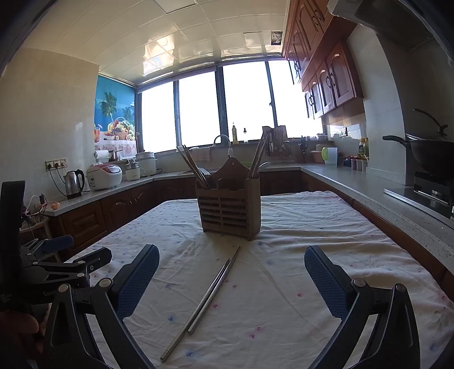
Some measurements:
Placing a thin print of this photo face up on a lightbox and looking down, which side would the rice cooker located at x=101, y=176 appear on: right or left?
left
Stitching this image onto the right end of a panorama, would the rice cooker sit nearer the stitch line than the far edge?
yes
